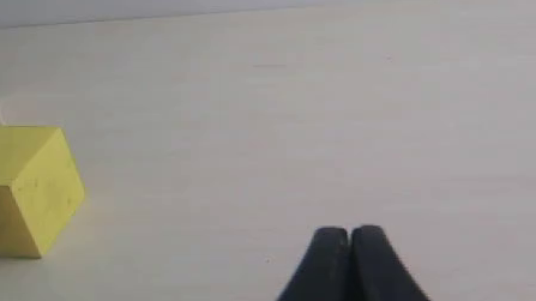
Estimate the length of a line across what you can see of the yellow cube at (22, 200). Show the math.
Physical size ≈ 8.4 cm
Opposite edges: (22, 126), (22, 257)
Size in pixels = 257 - 126 = 131 px
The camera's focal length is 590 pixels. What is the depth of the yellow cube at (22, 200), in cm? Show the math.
Depth = focal length × physical size / size in pixels = 590 × 8.4 / 131 = 37.8 cm
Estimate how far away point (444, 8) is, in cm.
66.7
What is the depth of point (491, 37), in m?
0.601
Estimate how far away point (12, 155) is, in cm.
36.9
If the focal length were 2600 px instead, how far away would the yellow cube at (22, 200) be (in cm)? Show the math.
Depth = focal length × physical size / size in pixels = 2600 × 8.4 / 131 = 166.7 cm
